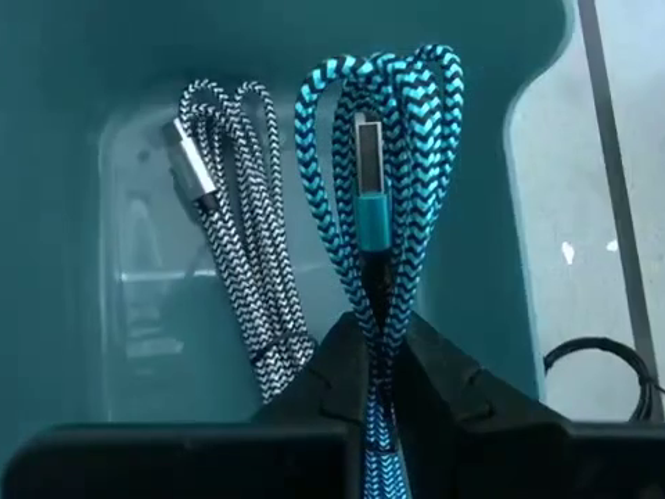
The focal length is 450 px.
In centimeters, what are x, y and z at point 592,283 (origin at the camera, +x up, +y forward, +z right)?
(-9.6, 125.7, 73.2)

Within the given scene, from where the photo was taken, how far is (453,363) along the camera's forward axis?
0.08m

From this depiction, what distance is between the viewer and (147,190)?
5.79 inches

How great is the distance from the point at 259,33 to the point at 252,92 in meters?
0.02

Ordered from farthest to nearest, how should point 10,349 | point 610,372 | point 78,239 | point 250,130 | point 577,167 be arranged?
point 577,167, point 610,372, point 250,130, point 78,239, point 10,349

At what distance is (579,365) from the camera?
44.89 inches

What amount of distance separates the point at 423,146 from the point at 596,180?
58.19 inches

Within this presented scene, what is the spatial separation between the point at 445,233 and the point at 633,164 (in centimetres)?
153.1

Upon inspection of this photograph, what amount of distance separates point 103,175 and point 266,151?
0.05 metres

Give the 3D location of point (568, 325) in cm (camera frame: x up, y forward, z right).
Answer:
(-20.4, 120.7, 63.9)

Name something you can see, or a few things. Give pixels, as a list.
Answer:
- gathered strands [373, 312]
- black-and-white braided cable [233, 236]
- teal-and-black braided USB cable [370, 167]

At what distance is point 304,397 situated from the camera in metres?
0.06

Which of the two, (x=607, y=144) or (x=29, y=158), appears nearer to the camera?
(x=29, y=158)

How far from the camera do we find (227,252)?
143 mm

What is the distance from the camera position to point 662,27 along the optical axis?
151.9 centimetres

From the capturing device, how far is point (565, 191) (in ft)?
4.21

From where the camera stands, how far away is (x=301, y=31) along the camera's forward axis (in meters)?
0.14

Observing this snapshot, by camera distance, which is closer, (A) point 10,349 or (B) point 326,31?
(A) point 10,349
